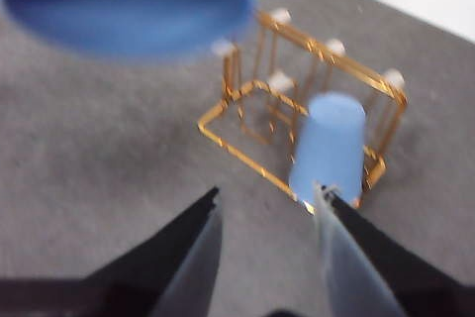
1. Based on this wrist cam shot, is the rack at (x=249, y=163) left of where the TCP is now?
yep
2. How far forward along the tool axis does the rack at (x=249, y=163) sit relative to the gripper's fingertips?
15.1 in
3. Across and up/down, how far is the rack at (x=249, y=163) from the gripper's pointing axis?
left: 1.3 in, down: 7.6 in
